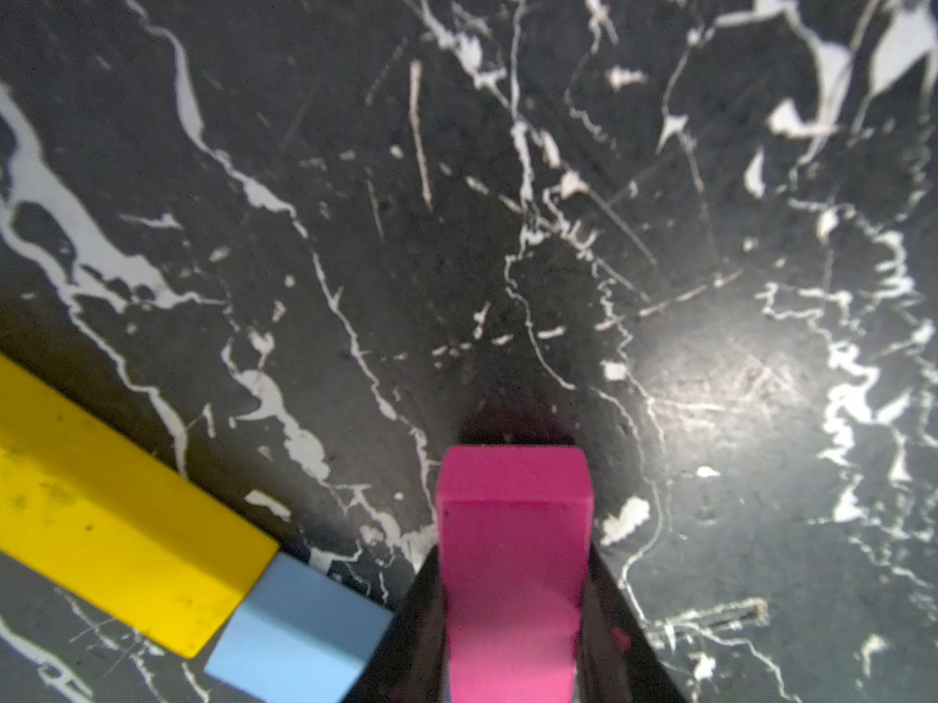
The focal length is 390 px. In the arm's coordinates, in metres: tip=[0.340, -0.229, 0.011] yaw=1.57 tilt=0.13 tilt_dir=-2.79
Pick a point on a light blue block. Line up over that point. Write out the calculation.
Light blue block: pixel (302, 633)
Going straight down, the gripper lands at: (515, 565)
Gap right in the image ~ -0.048 m
Gap up in the image ~ -0.009 m
Image right, in the arm's axes = (cos(yaw), sin(yaw)) = (cos(1.57), sin(1.57)) = (0.001, 1.000)
Image up, in the arm's axes = (-sin(yaw), cos(yaw)) = (-1.000, 0.001)
Move = gap right * image right + gap up * image up = -0.048 * (0.001, 1.000) + (-0.009) * (-1.000, 0.001) = (0.009, -0.048) m
Goal = tip + move = (0.340, -0.229) + (0.009, -0.048) = (0.349, -0.277) m
Distance to move = sqrt(0.009**2 + (-0.048)**2) = 0.049 m
Lined up before the move (within 0.02 m)? 0.049 >= 0.02, so no
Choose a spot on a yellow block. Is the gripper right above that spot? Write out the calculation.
Yellow block: pixel (75, 504)
Going straight down, the gripper lands at: (515, 565)
Gap right in the image ~ -0.089 m
Gap up in the image ~ 0.024 m
Image right, in the arm's axes = (cos(yaw), sin(yaw)) = (cos(1.57), sin(1.57)) = (0.001, 1.000)
Image up, in the arm's axes = (-sin(yaw), cos(yaw)) = (-1.000, 0.001)
Move = gap right * image right + gap up * image up = -0.089 * (0.001, 1.000) + 0.024 * (-1.000, 0.001) = (-0.024, -0.089) m
Goal = tip + move = (0.340, -0.229) + (-0.024, -0.089) = (0.316, -0.318) m
Distance to move = sqrt((-0.024)**2 + (-0.089)**2) = 0.092 m
Lined up (within 0.02 m)? 0.092 >= 0.02, so no
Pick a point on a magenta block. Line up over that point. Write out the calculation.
Magenta block: pixel (513, 494)
Going straight down, the gripper lands at: (515, 565)
Gap right in the image ~ 0.000 m
Gap up in the image ~ 0.031 m
Image right, in the arm's axes = (cos(yaw), sin(yaw)) = (cos(1.57), sin(1.57)) = (0.001, 1.000)
Image up, in the arm's axes = (-sin(yaw), cos(yaw)) = (-1.000, 0.001)
Move = gap right * image right + gap up * image up = 0.000 * (0.001, 1.000) + 0.031 * (-1.000, 0.001) = (-0.031, 0.000) m
Goal = tip + move = (0.340, -0.229) + (-0.031, 0.000) = (0.309, -0.229) m
Distance to move = sqrt((-0.031)**2 + 0.000**2) = 0.031 m
Lined up before the move (within 0.02 m)? 0.031 >= 0.02, so no
